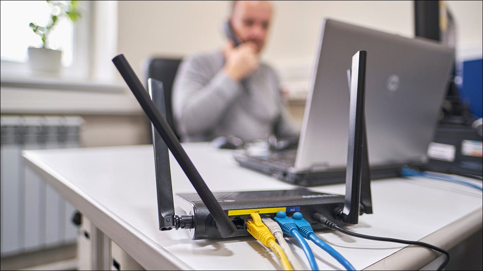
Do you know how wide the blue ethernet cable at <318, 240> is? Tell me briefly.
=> Close to 0.7 cm.
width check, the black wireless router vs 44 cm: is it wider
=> No.
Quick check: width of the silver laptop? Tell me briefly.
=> Somewhere near 32.0 cm.
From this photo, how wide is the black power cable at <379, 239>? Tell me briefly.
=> 0.4 cm
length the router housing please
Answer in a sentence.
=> I make the router housing about 16.9 cm.
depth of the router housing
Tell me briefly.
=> 44.2 cm.
